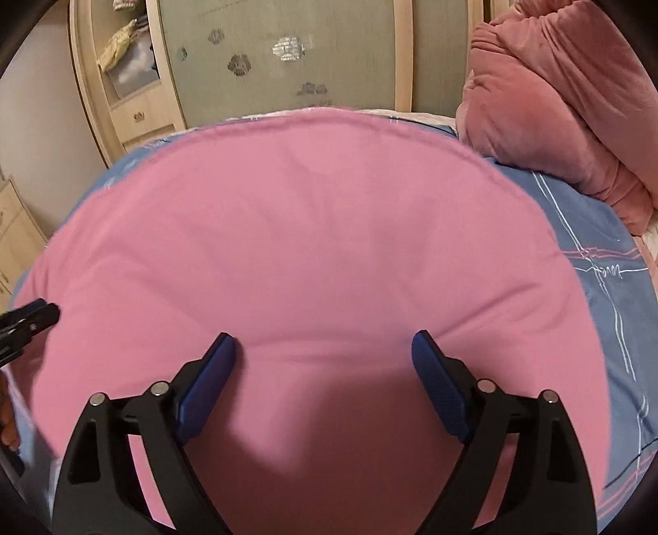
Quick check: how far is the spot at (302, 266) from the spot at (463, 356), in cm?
Roughly 8.9 cm
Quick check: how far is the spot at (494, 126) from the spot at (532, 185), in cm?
Roughly 13.1 cm
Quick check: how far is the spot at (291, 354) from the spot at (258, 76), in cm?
Roughly 84.2 cm
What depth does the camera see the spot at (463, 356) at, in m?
Roughly 0.099 m
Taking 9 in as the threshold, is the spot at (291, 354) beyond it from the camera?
No
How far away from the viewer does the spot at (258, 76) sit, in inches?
Roughly 23.8 in
